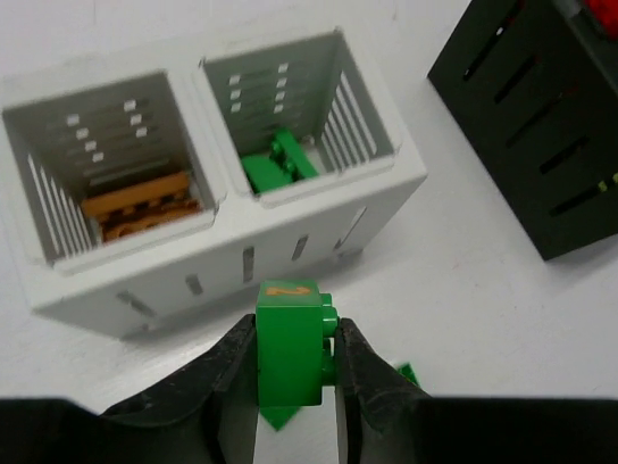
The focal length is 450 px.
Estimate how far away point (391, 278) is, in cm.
34.2
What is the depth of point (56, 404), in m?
0.037
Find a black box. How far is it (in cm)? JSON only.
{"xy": [550, 172], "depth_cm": 31.5}
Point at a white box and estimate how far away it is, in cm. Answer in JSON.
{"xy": [186, 299], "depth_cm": 26.7}
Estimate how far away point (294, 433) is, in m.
0.308
